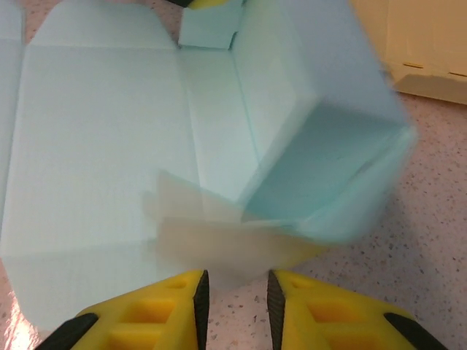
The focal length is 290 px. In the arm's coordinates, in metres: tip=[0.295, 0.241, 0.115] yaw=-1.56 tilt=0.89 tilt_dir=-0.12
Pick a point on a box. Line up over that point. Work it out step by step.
Box: pixel (417, 38)
Spot straight below the gripper: (212, 295)
Gap right in the image ≈ 0.221 m
Gap up in the image ≈ 0.264 m
Image right, in the arm's axes = (cos(yaw), sin(yaw)) = (cos(-1.56), sin(-1.56)) = (0.011, -1.000)
Image up, in the arm's axes = (-sin(yaw), cos(yaw)) = (1.000, 0.011)
Move = gap right × image right + gap up × image up = 0.221 × (0.011, -1.000) + 0.264 × (1.000, 0.011) = (0.266, -0.218) m
New position = tip + move = (0.295, 0.241) + (0.266, -0.218) = (0.561, 0.023) m
Distance to move = √(0.266² + (-0.218)²) = 0.344 m
Lined up to begin with (within 0.02 m)? 0.344 ≥ 0.02, so no
